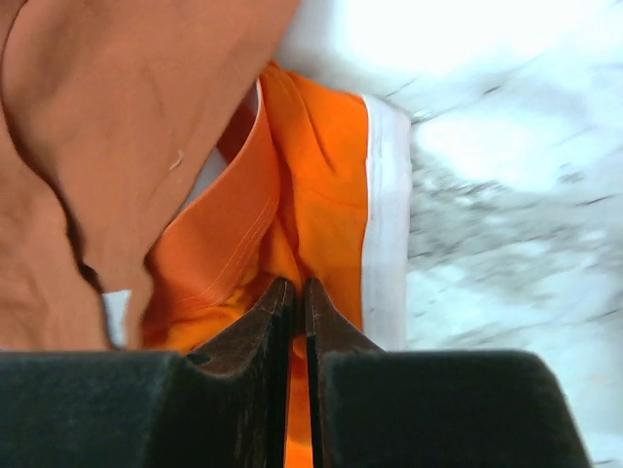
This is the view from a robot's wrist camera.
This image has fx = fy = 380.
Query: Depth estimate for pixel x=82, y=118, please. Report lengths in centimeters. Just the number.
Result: 15.3
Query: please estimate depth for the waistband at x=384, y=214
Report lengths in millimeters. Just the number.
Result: 135
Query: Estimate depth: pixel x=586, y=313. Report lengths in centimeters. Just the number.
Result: 14.6
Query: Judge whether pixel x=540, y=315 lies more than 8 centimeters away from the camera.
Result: yes
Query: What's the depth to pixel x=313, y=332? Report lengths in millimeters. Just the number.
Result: 89
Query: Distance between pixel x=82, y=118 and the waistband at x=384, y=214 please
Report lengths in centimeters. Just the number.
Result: 12.7
